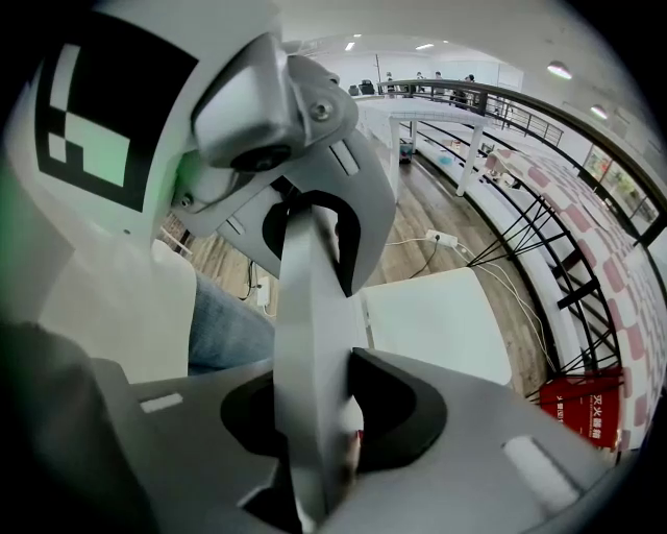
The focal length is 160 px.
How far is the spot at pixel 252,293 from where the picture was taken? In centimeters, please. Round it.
109 cm
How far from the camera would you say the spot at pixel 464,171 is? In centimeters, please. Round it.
100 cm
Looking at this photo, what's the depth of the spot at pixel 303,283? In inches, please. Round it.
3 in
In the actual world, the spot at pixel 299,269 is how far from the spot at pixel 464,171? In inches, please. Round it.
67 in
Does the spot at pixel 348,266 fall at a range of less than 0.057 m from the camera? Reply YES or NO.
NO
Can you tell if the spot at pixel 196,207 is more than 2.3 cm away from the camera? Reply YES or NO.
YES
